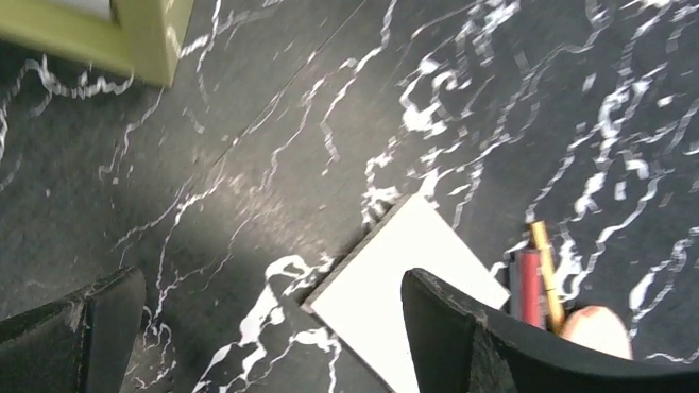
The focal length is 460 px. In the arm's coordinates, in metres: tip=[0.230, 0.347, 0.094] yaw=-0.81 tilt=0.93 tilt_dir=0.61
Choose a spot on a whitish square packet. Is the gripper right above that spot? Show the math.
Whitish square packet: at (380, 294)
Going straight down, the gripper lands at: (242, 265)
Gap right in the image ≈ 0.067 m
Gap up in the image ≈ -0.015 m
Image right, in the arm's axes = (cos(yaw), sin(yaw)) = (cos(-0.81), sin(-0.81)) = (0.689, -0.724)
Image up, in the arm's axes = (-sin(yaw), cos(yaw)) = (0.724, 0.689)
Move = gap right * image right + gap up * image up = 0.067 * (0.689, -0.724) + (-0.015) * (0.724, 0.689) = (0.035, -0.059) m
New position = tip + move = (0.230, 0.347) + (0.035, -0.059) = (0.265, 0.288) m
Length of the move = sqrt(0.035^2 + (-0.059)^2) = 0.069 m
Lined up (within 0.02 m)? 0.069 >= 0.02, so no
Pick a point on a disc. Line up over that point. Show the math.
Disc: at (598, 331)
Going straight down, the gripper lands at: (242, 265)
Gap right in the image ≈ 0.200 m
Gap up in the image ≈ -0.041 m
Image right, in the arm's axes = (cos(yaw), sin(yaw)) = (cos(-0.81), sin(-0.81)) = (0.689, -0.724)
Image up, in the arm's axes = (-sin(yaw), cos(yaw)) = (0.724, 0.689)
Move = gap right * image right + gap up * image up = 0.200 * (0.689, -0.724) + (-0.041) * (0.724, 0.689) = (0.108, -0.173) m
New position = tip + move = (0.230, 0.347) + (0.108, -0.173) = (0.338, 0.174) m
Length of the move = sqrt(0.108^2 + (-0.173)^2) = 0.204 m
Already lined up (within 0.02 m)? 0.204 >= 0.02, so no
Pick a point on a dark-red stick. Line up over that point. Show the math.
Dark-red stick: at (530, 287)
Going straight down, the gripper lands at: (242, 265)
Gap right in the image ≈ 0.157 m
Gap up in the image ≈ -0.015 m
Image right, in the arm's axes = (cos(yaw), sin(yaw)) = (cos(-0.81), sin(-0.81)) = (0.689, -0.724)
Image up, in the arm's axes = (-sin(yaw), cos(yaw)) = (0.724, 0.689)
Move = gap right * image right + gap up * image up = 0.157 * (0.689, -0.724) + (-0.015) * (0.724, 0.689) = (0.097, -0.124) m
New position = tip + move = (0.230, 0.347) + (0.097, -0.124) = (0.327, 0.223) m
Length of the move = sqrt(0.097^2 + (-0.124)^2) = 0.157 m
Already lined up (within 0.02 m)? 0.157 >= 0.02, so no
